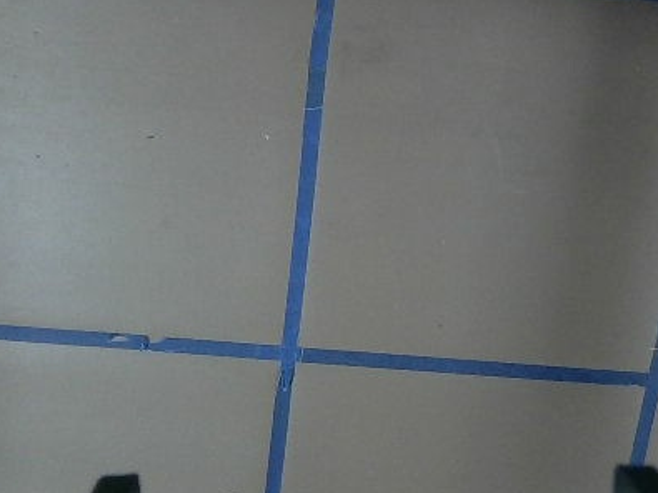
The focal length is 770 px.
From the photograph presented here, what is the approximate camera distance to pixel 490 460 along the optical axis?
523 mm

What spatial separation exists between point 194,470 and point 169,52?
0.878 ft

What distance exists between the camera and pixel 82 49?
433mm

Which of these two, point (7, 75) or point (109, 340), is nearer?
point (7, 75)

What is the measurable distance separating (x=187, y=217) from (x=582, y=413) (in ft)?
0.938

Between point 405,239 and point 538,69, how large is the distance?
127 mm

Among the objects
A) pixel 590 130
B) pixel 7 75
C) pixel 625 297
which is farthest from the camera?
pixel 625 297

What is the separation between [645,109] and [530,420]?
0.692ft

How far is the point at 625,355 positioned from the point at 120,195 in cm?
33.4

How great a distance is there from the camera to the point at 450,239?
1.567 ft

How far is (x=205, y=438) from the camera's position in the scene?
1.660 ft

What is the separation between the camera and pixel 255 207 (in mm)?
465

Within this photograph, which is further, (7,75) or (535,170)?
(535,170)

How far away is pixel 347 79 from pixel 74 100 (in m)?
0.158

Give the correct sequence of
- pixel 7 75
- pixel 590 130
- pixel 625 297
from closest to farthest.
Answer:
1. pixel 7 75
2. pixel 590 130
3. pixel 625 297

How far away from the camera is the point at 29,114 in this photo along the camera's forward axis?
0.441 metres

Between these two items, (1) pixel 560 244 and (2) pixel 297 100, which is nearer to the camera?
(2) pixel 297 100

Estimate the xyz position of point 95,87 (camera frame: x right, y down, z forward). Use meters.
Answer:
(-0.134, -0.092, 0.440)

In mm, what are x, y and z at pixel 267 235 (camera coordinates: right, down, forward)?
(-37, -7, 471)

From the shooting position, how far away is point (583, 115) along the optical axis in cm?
46.1

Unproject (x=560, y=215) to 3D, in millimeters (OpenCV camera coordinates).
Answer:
(142, -19, 478)

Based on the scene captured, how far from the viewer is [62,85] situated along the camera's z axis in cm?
43.8

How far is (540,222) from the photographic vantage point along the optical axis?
1.569ft
